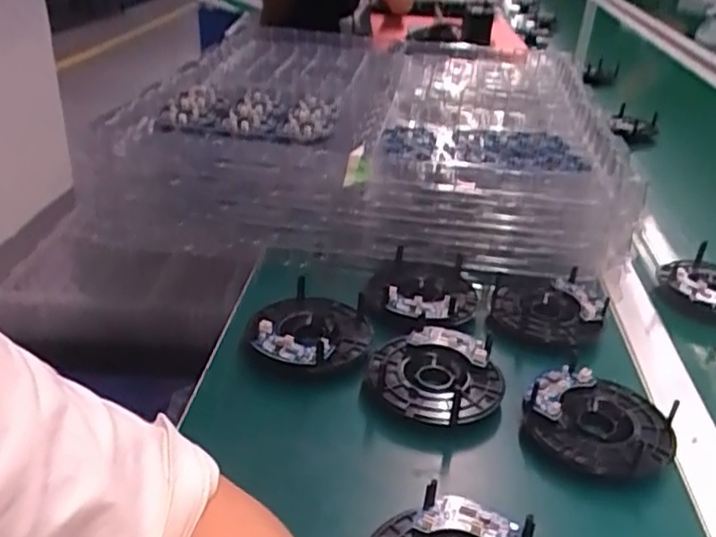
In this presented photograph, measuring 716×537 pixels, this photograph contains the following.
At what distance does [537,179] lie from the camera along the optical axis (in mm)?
623

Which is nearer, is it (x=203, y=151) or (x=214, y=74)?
(x=203, y=151)

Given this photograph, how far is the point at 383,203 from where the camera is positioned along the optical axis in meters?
0.635

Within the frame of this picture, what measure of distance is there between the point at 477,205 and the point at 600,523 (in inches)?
11.68

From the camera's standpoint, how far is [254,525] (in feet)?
0.973

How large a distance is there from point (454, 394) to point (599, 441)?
10.2 centimetres

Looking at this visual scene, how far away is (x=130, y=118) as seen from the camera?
728 millimetres

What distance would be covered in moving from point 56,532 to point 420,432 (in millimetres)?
283

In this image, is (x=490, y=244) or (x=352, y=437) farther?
(x=490, y=244)

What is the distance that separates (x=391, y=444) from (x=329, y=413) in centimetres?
5.3

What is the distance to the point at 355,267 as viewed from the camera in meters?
0.675

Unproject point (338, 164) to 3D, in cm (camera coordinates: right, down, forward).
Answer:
(-1.8, -9.8, 63.8)

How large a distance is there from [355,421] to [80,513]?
0.275 meters

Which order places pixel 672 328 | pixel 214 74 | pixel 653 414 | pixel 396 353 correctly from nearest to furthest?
pixel 653 414, pixel 396 353, pixel 672 328, pixel 214 74

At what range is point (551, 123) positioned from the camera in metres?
0.860

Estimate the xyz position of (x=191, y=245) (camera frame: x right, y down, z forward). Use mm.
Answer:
(-177, -24, 722)

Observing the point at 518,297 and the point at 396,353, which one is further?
the point at 518,297

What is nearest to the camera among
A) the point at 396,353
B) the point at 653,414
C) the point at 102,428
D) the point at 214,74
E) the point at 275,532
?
the point at 102,428

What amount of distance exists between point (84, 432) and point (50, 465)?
0.018 metres

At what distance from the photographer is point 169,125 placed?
29.88 inches

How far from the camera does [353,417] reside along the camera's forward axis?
1.638 feet

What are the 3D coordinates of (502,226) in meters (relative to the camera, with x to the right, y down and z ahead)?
(0.134, -0.039, 0.627)

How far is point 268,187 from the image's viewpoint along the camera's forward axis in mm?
636
